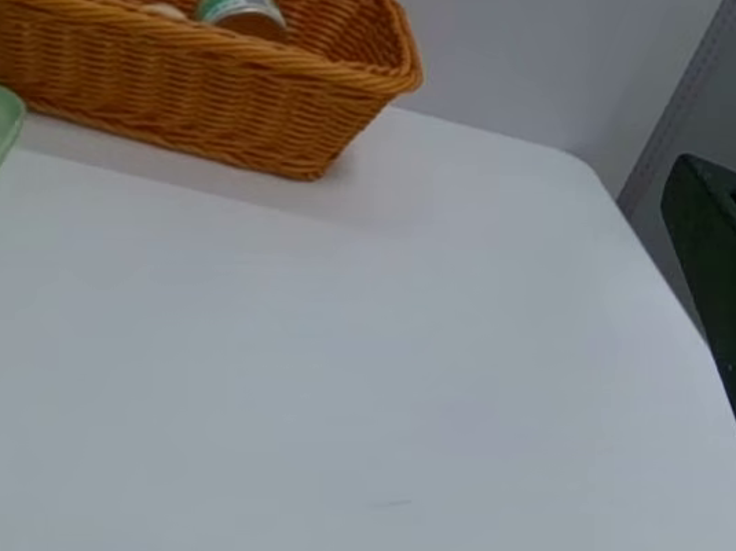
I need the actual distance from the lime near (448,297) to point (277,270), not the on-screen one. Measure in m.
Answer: I don't see a lime.
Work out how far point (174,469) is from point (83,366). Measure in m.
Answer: 0.061 m.
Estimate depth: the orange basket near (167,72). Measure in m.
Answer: 0.477 m.
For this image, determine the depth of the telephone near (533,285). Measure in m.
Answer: I can't see the telephone here.
